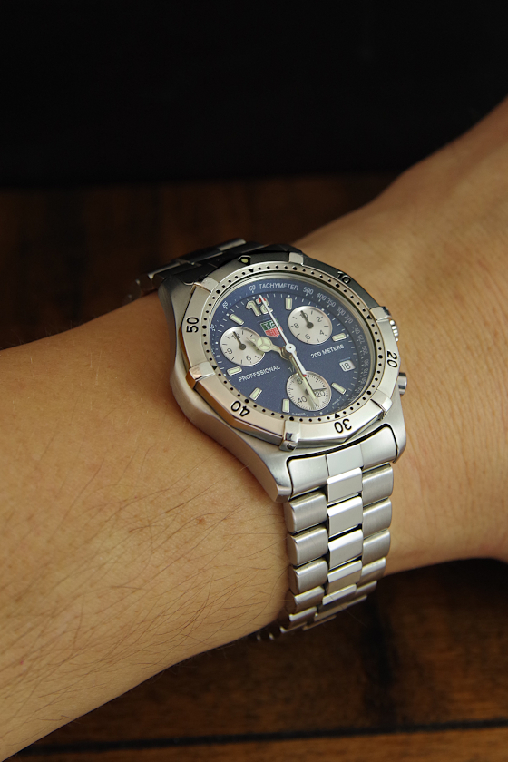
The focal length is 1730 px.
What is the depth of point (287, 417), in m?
0.29
